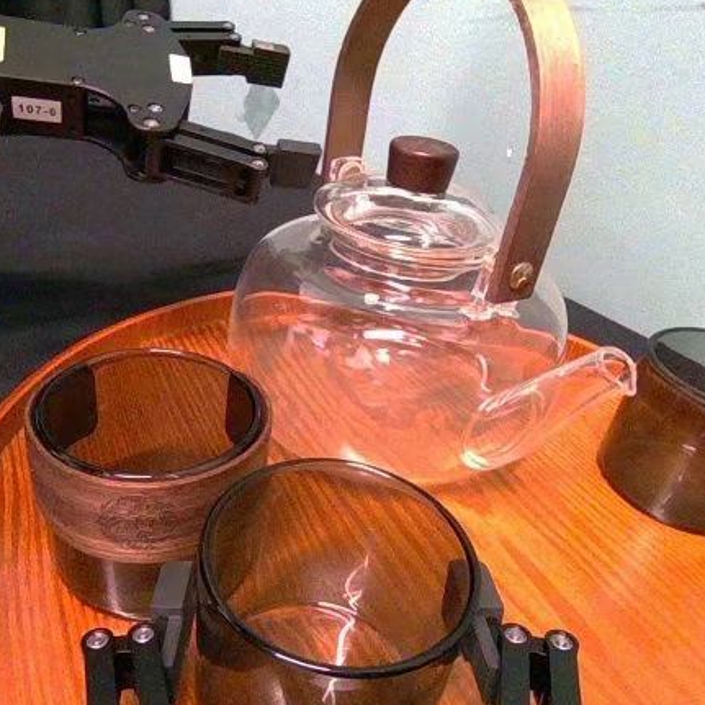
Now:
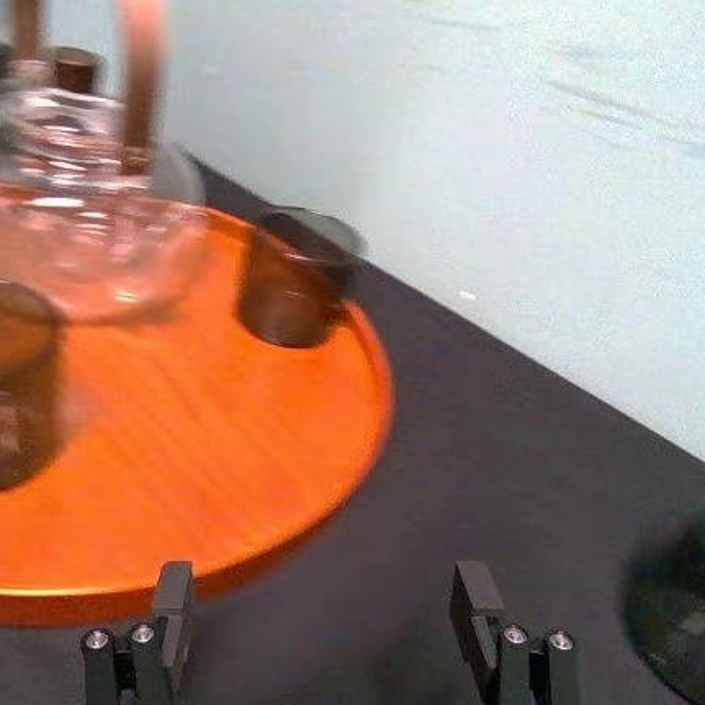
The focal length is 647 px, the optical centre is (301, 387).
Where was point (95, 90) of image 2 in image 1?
[442, 190]
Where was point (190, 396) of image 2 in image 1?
[574, 618]
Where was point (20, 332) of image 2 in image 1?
[366, 537]
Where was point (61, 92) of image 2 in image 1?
[399, 192]
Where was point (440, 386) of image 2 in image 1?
out of view
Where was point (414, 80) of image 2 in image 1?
out of view
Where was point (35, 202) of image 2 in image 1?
[368, 336]
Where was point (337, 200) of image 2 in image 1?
[688, 303]
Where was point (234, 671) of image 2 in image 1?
out of view
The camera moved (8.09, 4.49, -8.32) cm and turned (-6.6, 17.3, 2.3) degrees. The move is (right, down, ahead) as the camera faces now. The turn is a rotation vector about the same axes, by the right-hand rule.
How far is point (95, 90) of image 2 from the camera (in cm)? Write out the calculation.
Same point in image 1: (442, 190)
Lens distortion: small
With the camera's turn undone = (442, 190) rotated by (6.6, -17.3, -2.3) degrees = (236, 107)
Disparity in x = 236 − 95 = 141 px
Pixels from centre = 236 − 301 = -65 px
Depth = (focal length × move right − pixels from centre × move ahead) / disparity = (647 × 8.09 − (-65) × (-8.32)) / 141 = (5234.23 − 540.8) / 141 = 4693.43 / 141 = 33.3 cm
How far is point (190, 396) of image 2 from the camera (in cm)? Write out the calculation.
Same point in image 1: (574, 618)
Lens distortion: small
With the camera's turn undone = (574, 618) rotated by (6.6, -17.3, -2.3) degrees = (366, 517)
Disparity in x = 366 − 190 = 176 px
Pixels from centre = 366 − 301 = 65 px
Depth = (focal length × move right − pixels from centre × move ahead) / disparity = (647 × 8.09 − 65 × (-8.32)) / 176 = (5234.23 − (-540.8)) / 176 = 5775.03 / 176 = 32.8 cm
